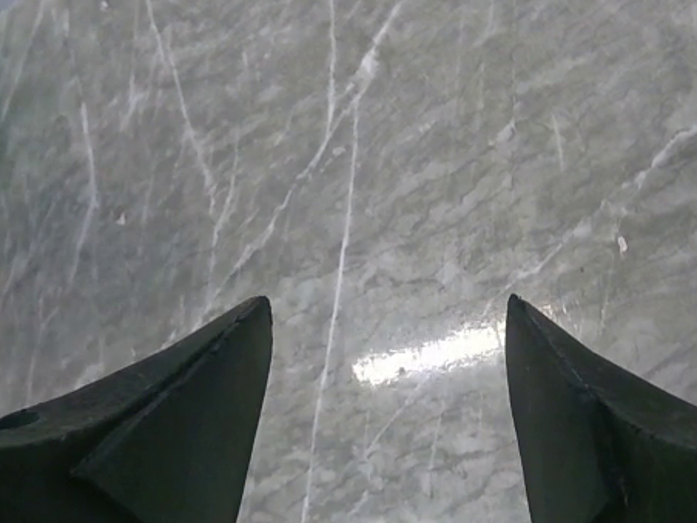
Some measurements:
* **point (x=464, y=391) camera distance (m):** 0.301
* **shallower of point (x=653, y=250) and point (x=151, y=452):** point (x=151, y=452)
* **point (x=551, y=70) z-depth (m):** 0.296
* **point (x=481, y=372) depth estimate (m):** 0.297
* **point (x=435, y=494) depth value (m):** 0.302
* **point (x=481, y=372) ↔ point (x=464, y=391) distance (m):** 0.013
